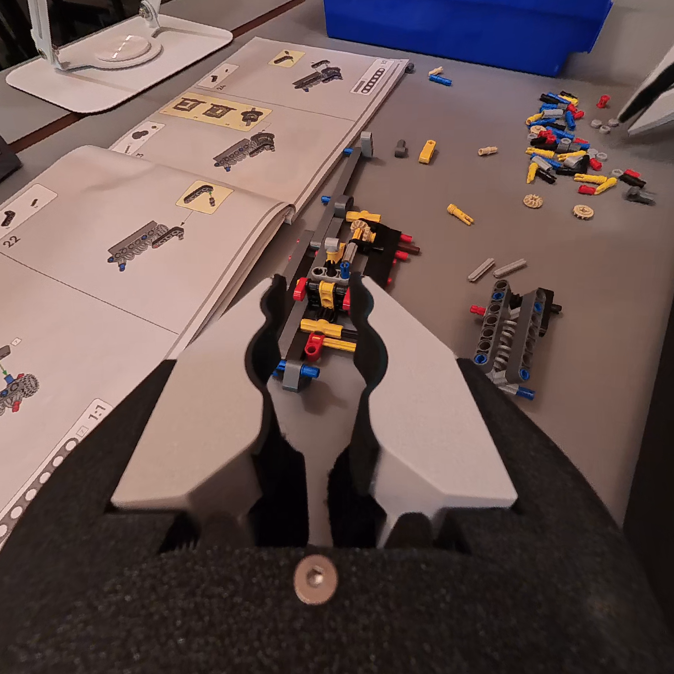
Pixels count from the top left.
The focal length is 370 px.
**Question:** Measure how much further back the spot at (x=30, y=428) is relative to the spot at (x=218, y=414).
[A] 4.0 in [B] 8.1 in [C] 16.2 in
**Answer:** A

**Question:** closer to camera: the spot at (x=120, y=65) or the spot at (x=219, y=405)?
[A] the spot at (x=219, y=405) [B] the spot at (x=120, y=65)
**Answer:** A

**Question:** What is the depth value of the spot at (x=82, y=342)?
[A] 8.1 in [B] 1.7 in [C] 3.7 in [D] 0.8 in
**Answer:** A

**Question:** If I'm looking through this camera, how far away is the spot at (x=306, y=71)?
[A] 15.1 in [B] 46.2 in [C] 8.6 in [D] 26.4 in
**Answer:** A

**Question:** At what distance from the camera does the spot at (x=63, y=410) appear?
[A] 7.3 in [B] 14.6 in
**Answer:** A

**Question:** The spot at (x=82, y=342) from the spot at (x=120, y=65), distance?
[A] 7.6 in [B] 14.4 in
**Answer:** B

